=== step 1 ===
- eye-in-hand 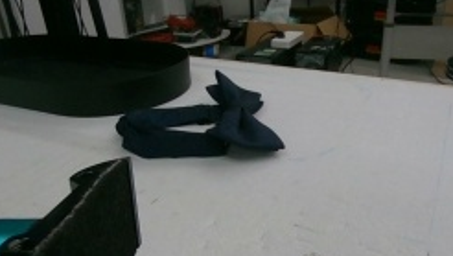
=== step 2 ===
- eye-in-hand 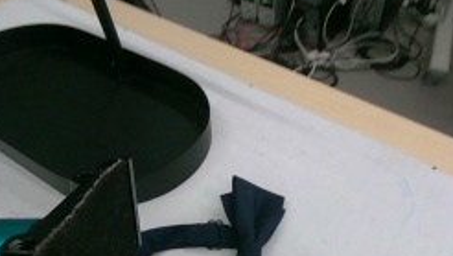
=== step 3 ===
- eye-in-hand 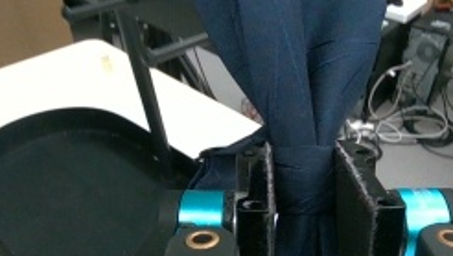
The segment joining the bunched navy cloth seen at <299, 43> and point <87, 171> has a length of 337 mm.
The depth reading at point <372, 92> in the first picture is 371 mm.
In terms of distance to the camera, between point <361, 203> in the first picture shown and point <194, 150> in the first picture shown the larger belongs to point <194, 150> in the first picture shown.
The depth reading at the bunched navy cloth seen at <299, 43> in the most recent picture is 82 mm.
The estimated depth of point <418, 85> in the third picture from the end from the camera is 385 mm.
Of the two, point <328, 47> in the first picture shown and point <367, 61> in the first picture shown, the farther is point <367, 61> in the first picture shown.
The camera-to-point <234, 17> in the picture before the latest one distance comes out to 1894 mm.
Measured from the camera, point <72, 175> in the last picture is 377 mm away.
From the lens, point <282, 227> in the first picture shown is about 201 mm away.
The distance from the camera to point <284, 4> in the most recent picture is 83 mm.
